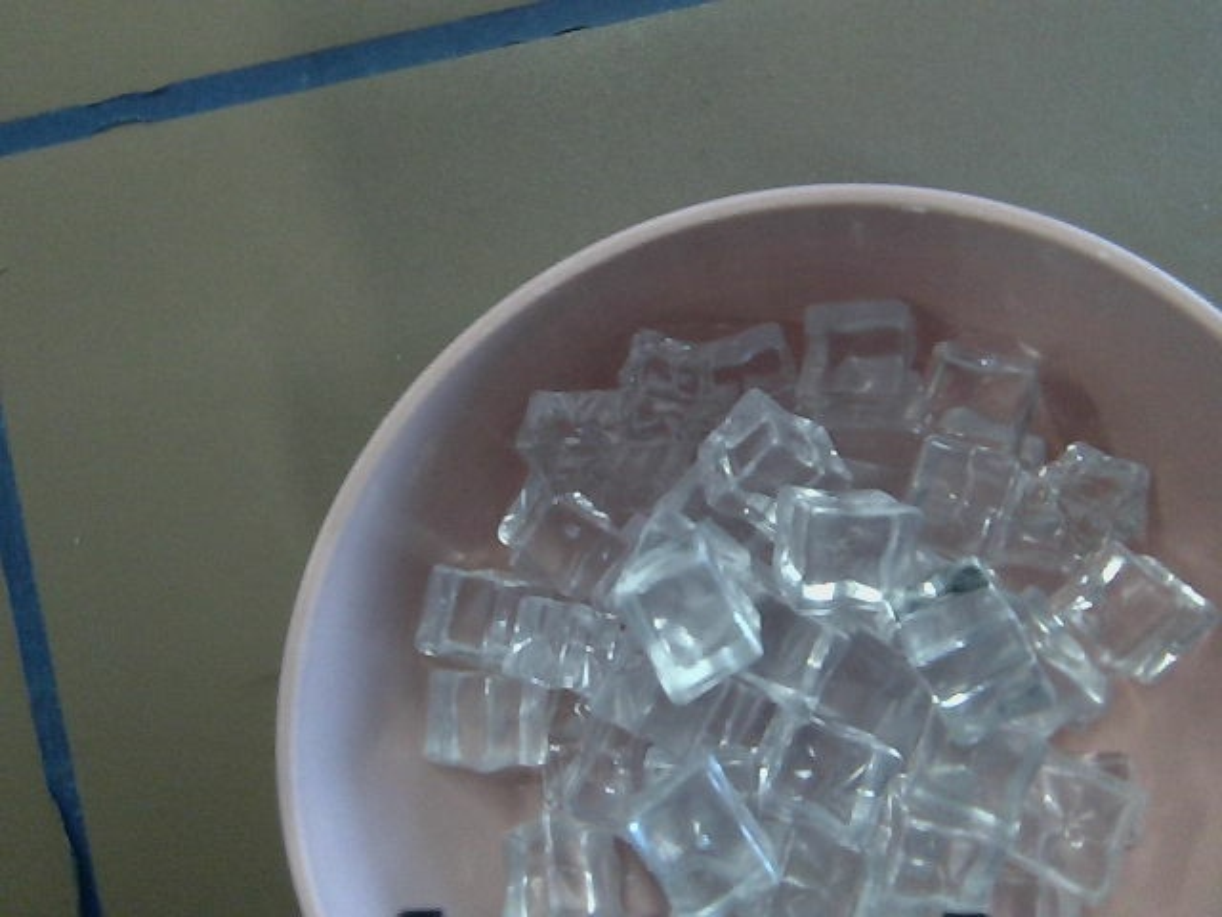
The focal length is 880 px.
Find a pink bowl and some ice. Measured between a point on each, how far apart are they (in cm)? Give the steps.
Pink bowl: at (392, 831), depth ≈ 19.0 cm
Ice: at (485, 726), depth ≈ 20.9 cm
Difference across the image ≈ 2.4 cm
Depth difference = 20.9 − 19.0 = 1.9 cm
Total distance = √(difference across the image² + depth difference²) = √(2.4² + 1.9²) = 3.1 cm
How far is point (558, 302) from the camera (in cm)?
16.1
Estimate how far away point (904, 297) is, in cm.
18.8
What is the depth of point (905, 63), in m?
0.244
